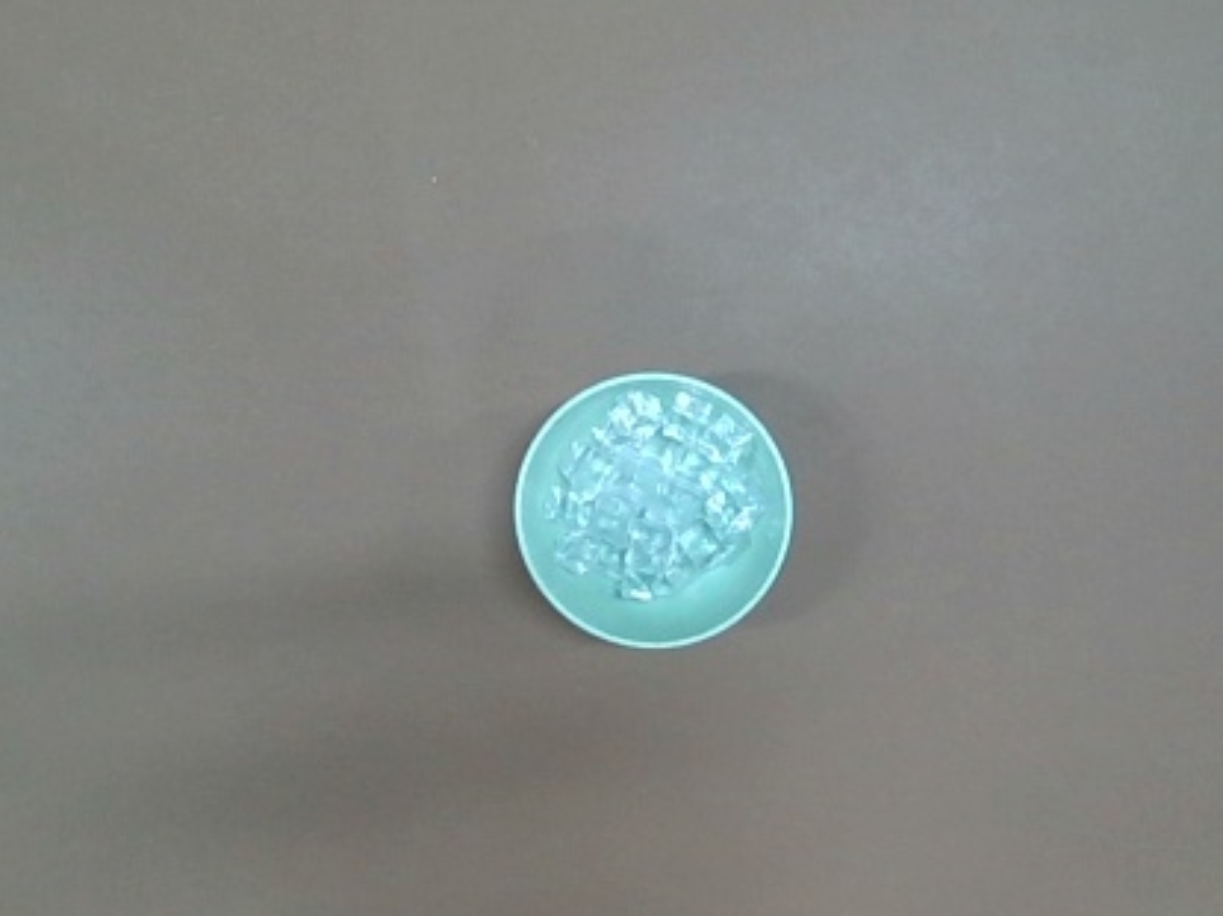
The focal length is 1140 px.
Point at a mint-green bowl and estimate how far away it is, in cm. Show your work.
Position in the image: (726, 593)
Edge pixels: (517, 511), (791, 511)
Apparent size = 791 − 517 = 274 px
Physical size ≈ 13.5 cm
Depth = focal length × physical size / apparent size = 1140 × 13.5 / 274 = 56.2 cm
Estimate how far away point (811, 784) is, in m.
0.631
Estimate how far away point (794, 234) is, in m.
0.578
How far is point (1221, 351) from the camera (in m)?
0.588
